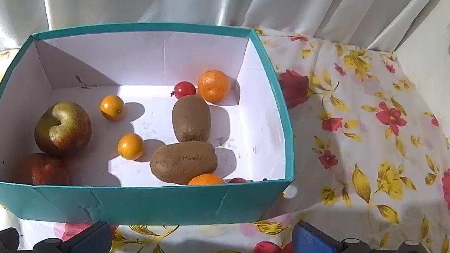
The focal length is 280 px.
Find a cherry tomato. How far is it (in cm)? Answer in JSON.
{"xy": [183, 89], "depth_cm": 36.4}
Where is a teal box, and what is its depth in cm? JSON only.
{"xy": [138, 62], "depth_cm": 35.1}
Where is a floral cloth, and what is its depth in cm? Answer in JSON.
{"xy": [379, 177], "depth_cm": 35.5}
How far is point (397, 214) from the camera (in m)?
0.328
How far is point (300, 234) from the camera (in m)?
0.118
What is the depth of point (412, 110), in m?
0.444
